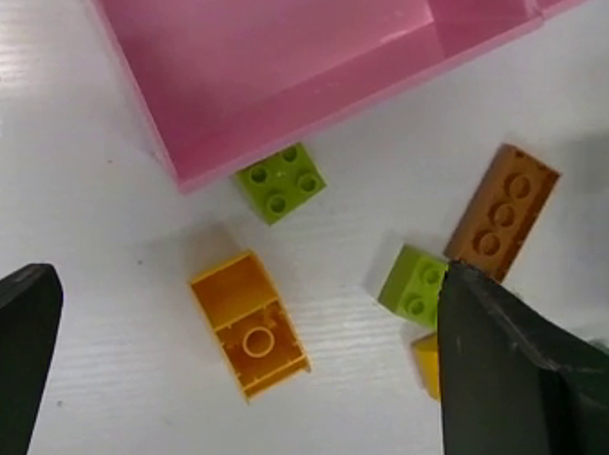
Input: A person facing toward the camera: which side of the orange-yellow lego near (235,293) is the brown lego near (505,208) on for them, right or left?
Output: Left
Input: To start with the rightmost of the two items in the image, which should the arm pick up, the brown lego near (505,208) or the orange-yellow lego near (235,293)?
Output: The brown lego
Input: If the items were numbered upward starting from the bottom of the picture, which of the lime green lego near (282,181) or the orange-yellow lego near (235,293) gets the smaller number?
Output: The orange-yellow lego
